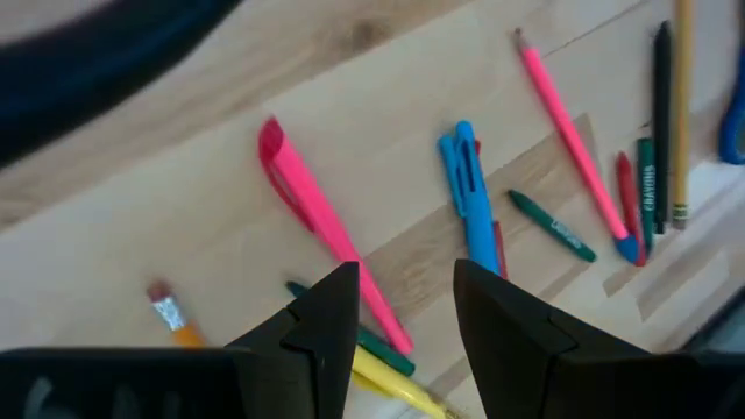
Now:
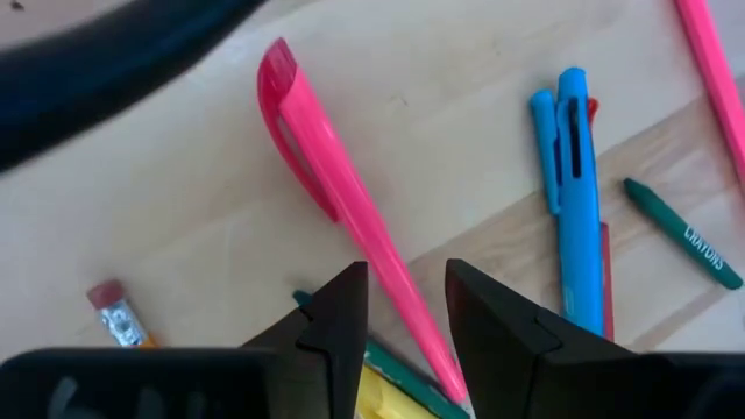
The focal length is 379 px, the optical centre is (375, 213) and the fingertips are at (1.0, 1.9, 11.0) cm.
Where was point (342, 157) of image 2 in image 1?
[317, 189]
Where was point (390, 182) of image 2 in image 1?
[348, 203]
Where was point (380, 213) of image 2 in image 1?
[343, 225]
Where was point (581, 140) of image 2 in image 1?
[472, 167]
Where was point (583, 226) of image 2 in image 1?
[481, 224]
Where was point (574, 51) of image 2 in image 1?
[466, 108]
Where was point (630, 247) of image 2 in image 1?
[518, 237]
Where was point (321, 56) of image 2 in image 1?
[298, 123]
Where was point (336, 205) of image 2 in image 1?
[314, 222]
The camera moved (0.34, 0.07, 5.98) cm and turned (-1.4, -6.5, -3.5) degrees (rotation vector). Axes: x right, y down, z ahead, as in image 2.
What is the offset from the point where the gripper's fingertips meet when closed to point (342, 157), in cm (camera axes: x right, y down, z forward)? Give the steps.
Same point in image 1: (317, 189)
Lens distortion: small
Without the rotation = (317, 189) rotated by (1.4, 6.5, 3.5) degrees = (362, 178)
Disparity in y = 178 - 157 = 21 px
Pixels from centre = 178 - 213 = -35 px
Depth = (focal length * move down - pixels from centre * move ahead) / disparity = (379 * 0.07 - (-35) * 5.98) / 21 = (26.53 - (-209.3)) / 21 = 235.83 / 21 = 11.2 cm
Right of the camera = (x - centre x) * depth / focal length = (342 - 375) * 11.2 / 379 = -1.0 cm
Down from the camera = (y - centre y) * depth / focal length = (157 - 213) * 11.2 / 379 = -1.7 cm
From the fingertips = (right, down, depth) - fingertips = (-1.0, -1.7, 11.2) - (1.0, 1.9, 11.0) = (-2.0, -3.6, 0.2) cm
Is that point where the fingertips would close? no
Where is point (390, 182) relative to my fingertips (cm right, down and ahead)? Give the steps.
Same point in image 1: (348, 203)
Lens distortion: small
Without the rotation = (348, 203) rotated by (1.4, 6.5, 3.5) degrees = (392, 193)
Disparity in y = 193 - 182 = 11 px
Pixels from centre = 193 - 213 = -20 px
Depth = (focal length * move down - pixels from centre * move ahead) / disparity = (379 * 0.07 - (-20) * 5.98) / 11 = (26.53 - (-119.6)) / 11 = 146.13 / 11 = 13.3 cm
Right of the camera = (x - centre x) * depth / focal length = (390 - 375) * 13.3 / 379 = 0.5 cm
Down from the camera = (y - centre y) * depth / focal length = (182 - 213) * 13.3 / 379 = -1.1 cm
From the fingertips = (right, down, depth) - fingertips = (0.5, -1.1, 13.3) - (1.0, 1.9, 11.0) = (-0.5, -3.0, 2.3) cm
Is that point where the fingertips would close? no
